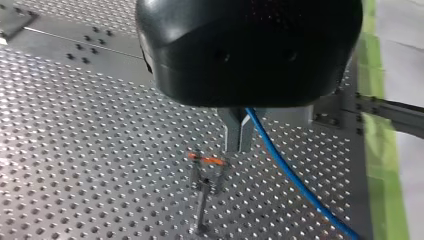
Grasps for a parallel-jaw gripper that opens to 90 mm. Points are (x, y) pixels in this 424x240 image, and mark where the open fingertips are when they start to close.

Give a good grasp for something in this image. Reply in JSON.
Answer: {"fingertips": [[212, 147], [229, 189]]}

